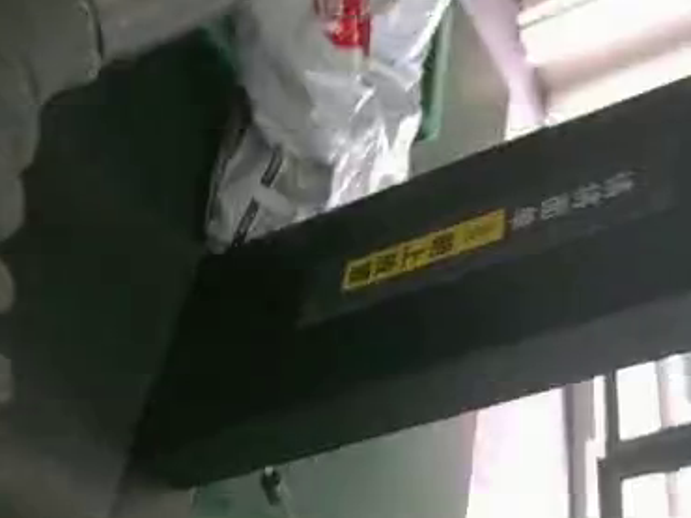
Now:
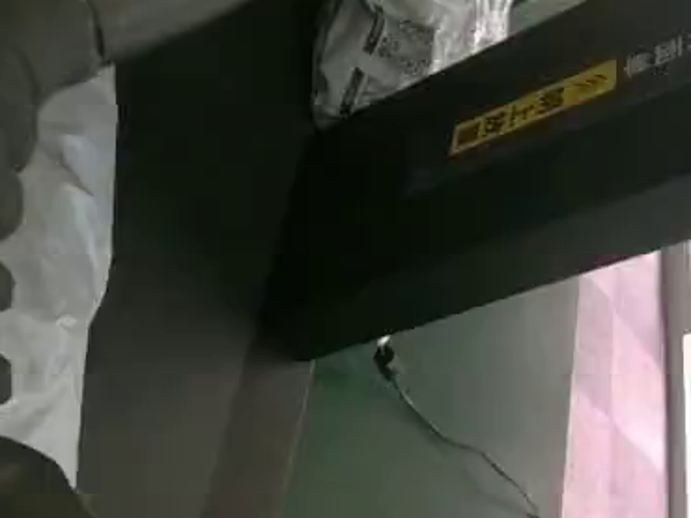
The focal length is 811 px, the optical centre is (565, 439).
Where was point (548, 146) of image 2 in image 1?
[440, 288]
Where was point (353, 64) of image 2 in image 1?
[250, 195]
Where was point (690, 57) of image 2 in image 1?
[574, 213]
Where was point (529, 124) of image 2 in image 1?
[420, 266]
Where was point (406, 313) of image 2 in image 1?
[295, 439]
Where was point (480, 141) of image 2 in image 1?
[372, 279]
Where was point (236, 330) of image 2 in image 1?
[109, 460]
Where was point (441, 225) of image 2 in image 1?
[331, 360]
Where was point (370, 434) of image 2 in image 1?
out of view
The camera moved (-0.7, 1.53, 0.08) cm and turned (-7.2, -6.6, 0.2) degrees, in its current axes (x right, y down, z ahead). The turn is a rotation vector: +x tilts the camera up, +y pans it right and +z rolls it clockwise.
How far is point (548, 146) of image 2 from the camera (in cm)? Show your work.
In image 1: (440, 288)
Lens distortion: small
Corrected for the turn = (440, 288) rotated by (7.2, 6.6, -0.2) degrees = (531, 182)
Disparity in y = 182 - 146 = 36 px
Pixels from centre = 182 - 439 = -257 px
Depth = (focal length * move down - pixels from centre * move ahead) / disparity = (811 * 1.53 - (-257) * 0.08) / 36 = (1240.83 - (-20.56)) / 36 = 1261.39 / 36 = 35.0 cm
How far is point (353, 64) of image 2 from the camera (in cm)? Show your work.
In image 1: (250, 195)
Lens distortion: small
Corrected for the turn = (250, 195) rotated by (7.2, 6.6, -0.2) degrees = (341, 92)
Disparity in y = 92 - 64 = 28 px
Pixels from centre = 92 - 439 = -347 px
Depth = (focal length * move down - pixels from centre * move ahead) / disparity = (811 * 1.53 - (-347) * 0.08) / 28 = (1240.83 - (-27.76)) / 28 = 1268.59 / 28 = 45.3 cm
